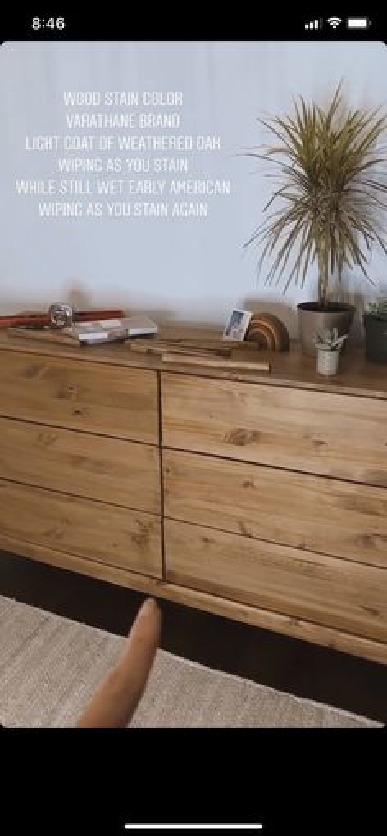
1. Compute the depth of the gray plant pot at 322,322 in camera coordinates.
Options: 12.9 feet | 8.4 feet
8.4 feet
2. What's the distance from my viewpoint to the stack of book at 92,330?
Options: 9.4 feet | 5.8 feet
9.4 feet
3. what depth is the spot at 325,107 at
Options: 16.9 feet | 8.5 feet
8.5 feet
